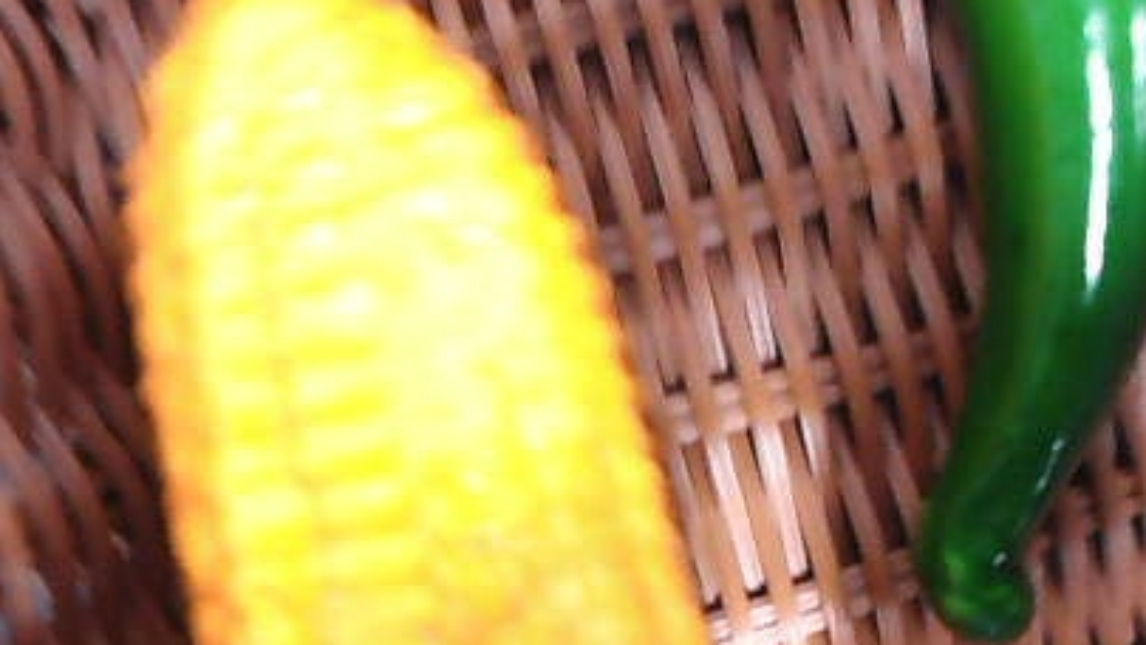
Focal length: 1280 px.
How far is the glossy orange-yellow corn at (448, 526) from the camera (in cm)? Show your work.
Actual size ≈ 4.0 cm
Edge pixels: (190, 583), (660, 480)
Size in pixels = √((660 - 190)² + (583 - 480)²) = 481 px
Depth = focal length · actual size / size in pixels = 1280 · 4.0 / 481 = 10.6 cm
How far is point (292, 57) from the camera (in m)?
0.103
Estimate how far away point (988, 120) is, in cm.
13.3
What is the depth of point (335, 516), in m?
0.100
